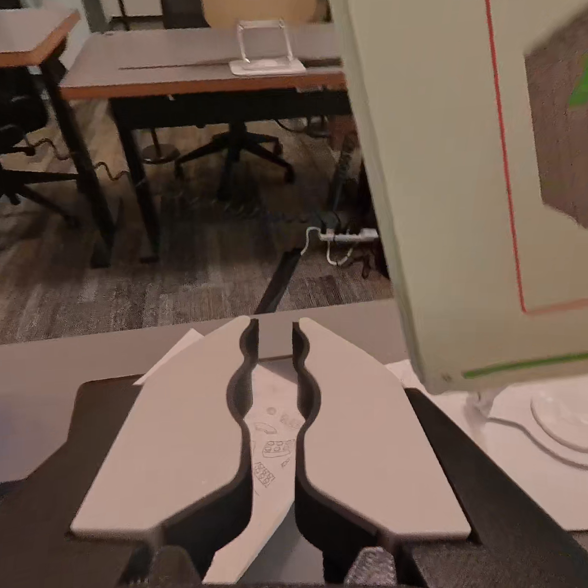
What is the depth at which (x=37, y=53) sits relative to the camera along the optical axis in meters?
1.155

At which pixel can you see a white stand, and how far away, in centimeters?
(567, 478), 28.0 centimeters

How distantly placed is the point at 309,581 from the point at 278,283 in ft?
4.579

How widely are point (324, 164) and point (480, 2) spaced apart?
7.913 feet

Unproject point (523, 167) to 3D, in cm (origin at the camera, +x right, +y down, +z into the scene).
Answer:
(7.7, -4.0, 14.3)

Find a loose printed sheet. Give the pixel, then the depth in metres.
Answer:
(271, 448), 0.263 metres

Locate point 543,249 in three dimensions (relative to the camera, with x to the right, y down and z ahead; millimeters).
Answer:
(88, -14, 147)

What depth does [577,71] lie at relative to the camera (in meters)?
0.137

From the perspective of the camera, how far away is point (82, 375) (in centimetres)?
34.5

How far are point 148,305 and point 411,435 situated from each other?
151.5cm

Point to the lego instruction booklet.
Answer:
(442, 137)

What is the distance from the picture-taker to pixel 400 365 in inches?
14.00

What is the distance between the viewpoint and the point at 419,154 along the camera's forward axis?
0.147m

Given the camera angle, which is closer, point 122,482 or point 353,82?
point 122,482

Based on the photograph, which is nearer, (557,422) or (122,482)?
(122,482)

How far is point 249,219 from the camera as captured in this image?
1971 mm

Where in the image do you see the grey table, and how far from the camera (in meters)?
[25, 367], 0.350 meters

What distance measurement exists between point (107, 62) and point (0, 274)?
0.934 meters

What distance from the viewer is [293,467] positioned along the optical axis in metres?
0.237

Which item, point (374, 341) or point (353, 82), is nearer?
point (353, 82)

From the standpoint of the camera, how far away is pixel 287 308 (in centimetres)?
148.8
